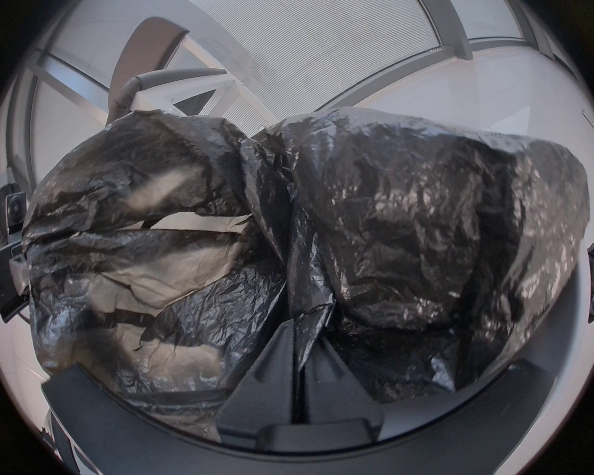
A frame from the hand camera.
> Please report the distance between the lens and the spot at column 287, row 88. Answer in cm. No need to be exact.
57
